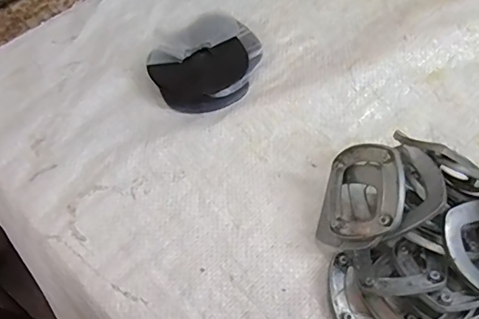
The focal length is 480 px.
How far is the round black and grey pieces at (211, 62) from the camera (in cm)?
40.8
